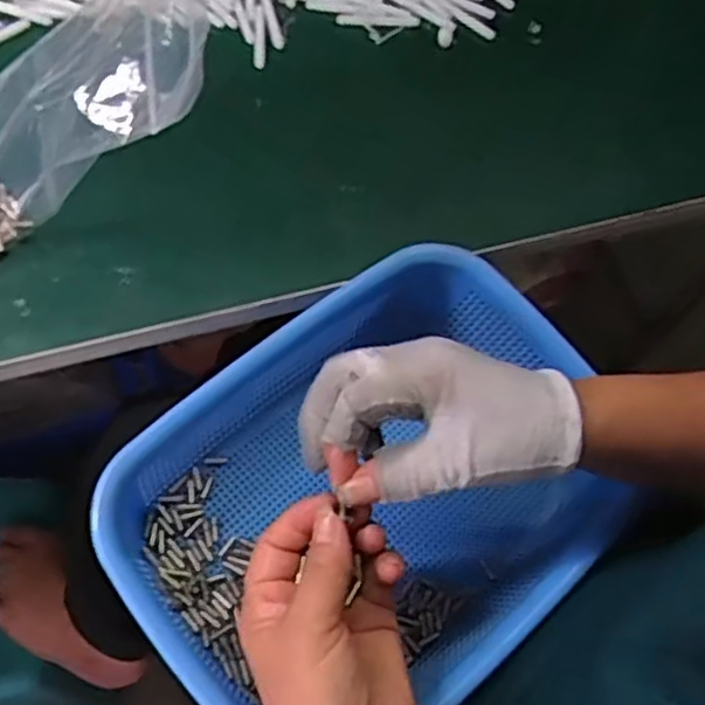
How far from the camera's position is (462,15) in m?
0.582

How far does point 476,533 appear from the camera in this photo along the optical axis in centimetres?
48.9

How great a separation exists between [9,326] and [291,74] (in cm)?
27.2

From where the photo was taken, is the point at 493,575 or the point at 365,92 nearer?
the point at 493,575

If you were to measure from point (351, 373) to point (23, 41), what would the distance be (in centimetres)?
36.6

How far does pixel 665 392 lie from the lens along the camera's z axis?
15.53 inches

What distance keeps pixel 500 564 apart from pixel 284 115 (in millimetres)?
358

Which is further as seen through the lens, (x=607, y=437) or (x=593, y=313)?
(x=593, y=313)

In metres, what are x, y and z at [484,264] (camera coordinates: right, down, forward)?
(0.081, -0.053, 0.486)

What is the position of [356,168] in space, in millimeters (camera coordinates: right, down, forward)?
(2, -147, 630)

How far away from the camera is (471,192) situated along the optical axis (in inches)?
25.43

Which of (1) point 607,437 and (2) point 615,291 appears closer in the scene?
(1) point 607,437

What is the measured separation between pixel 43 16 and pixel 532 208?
1.311 ft

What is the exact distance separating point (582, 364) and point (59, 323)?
316 millimetres

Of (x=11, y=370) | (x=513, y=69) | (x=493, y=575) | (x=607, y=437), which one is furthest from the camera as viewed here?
(x=513, y=69)

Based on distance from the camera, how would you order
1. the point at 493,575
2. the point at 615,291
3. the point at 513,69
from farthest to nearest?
1. the point at 615,291
2. the point at 513,69
3. the point at 493,575

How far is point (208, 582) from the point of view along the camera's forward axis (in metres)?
0.439

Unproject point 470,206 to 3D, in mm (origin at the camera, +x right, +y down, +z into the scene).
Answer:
(97, -120, 656)

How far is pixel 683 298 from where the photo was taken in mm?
1300

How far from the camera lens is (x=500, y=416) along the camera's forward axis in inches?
13.97

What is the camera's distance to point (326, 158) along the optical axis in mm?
624

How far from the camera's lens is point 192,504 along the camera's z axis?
0.456m

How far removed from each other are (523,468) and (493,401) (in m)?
0.033
